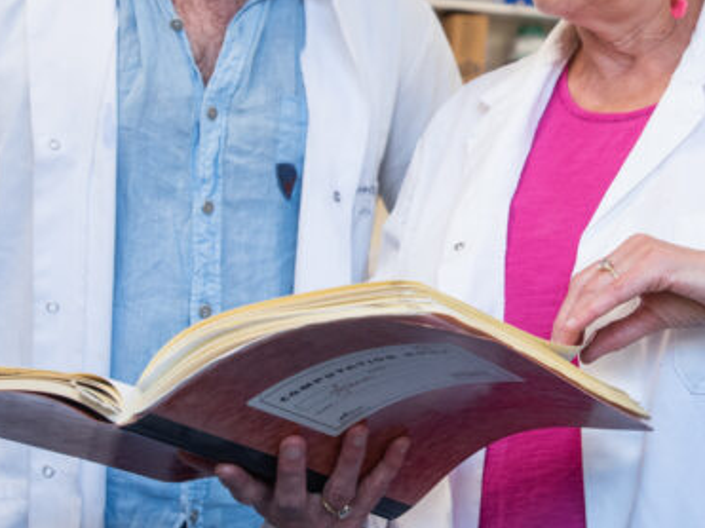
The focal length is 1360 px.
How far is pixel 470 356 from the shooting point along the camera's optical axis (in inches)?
37.1

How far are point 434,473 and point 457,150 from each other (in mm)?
388

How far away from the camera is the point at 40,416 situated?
1.09 metres

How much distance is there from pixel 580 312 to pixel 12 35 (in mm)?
735

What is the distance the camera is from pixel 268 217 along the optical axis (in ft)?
4.92

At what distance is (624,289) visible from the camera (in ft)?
3.42

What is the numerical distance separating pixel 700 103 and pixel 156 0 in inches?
24.6

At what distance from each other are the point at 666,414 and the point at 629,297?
182 millimetres

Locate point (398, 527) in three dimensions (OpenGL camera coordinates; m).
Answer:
(0.05, -0.25, -1.36)

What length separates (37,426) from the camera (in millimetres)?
1135

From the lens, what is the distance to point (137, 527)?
1475 millimetres

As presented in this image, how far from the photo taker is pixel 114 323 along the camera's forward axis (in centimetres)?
148

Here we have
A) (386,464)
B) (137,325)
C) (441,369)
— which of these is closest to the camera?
(441,369)

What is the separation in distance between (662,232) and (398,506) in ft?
1.13

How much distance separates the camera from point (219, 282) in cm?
147

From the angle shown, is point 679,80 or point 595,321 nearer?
point 595,321

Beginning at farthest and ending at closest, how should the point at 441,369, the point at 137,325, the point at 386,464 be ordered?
the point at 137,325
the point at 386,464
the point at 441,369

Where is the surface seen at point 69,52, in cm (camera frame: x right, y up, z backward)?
(-29, 22, -146)

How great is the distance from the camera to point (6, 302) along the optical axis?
1.47m

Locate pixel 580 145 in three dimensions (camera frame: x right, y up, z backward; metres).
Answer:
(0.23, 0.12, -1.36)

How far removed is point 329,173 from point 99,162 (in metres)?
0.24

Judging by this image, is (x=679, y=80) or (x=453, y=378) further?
(x=679, y=80)
